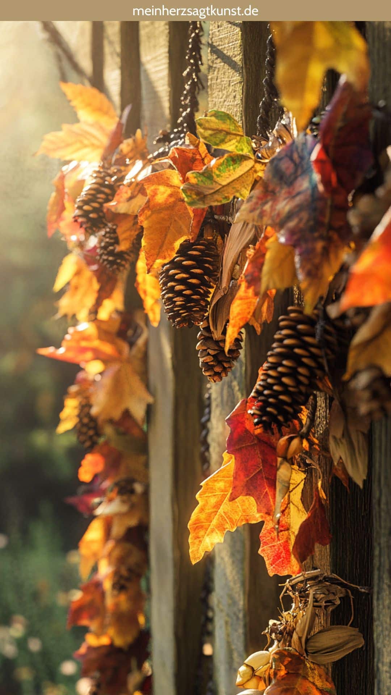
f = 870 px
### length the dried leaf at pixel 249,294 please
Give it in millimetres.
83 mm.

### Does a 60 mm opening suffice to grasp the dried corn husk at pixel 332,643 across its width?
yes

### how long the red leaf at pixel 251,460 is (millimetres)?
It's about 82 mm long.

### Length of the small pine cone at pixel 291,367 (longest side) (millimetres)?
80 mm or so.

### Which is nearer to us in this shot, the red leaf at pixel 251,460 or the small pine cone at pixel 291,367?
The small pine cone is nearer.

